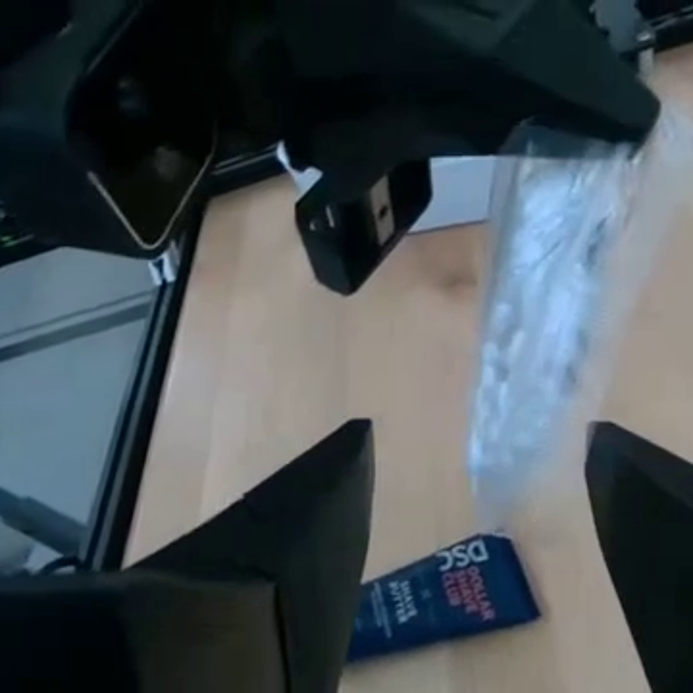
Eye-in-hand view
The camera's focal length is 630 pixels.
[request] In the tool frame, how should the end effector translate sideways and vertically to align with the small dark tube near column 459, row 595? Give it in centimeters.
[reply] right 0.3 cm; down 14.7 cm
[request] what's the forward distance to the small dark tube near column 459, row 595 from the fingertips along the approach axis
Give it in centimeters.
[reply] 12.4 cm
